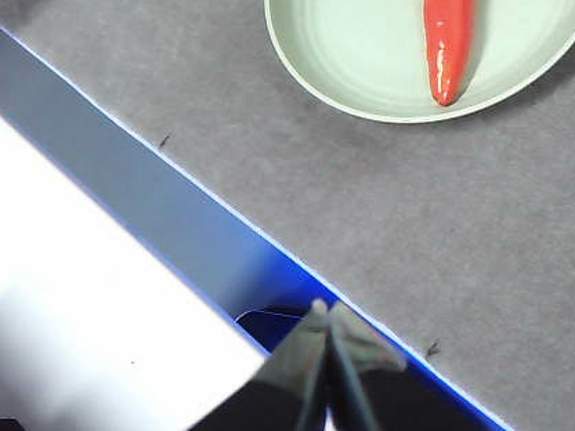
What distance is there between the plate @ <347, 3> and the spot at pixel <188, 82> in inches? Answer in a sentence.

A straight line from the plate @ <347, 3> to the spot at pixel <188, 82> would be 4.6 inches long.

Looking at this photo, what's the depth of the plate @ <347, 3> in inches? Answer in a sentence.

Relative to the camera, the plate @ <347, 3> sits at a depth of 15.6 inches.

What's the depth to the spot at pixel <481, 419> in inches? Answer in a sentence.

From the lens, the spot at pixel <481, 419> is about 12.0 inches away.

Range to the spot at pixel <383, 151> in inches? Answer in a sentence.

The estimated depth of the spot at pixel <383, 151> from the camera is 14.2 inches.

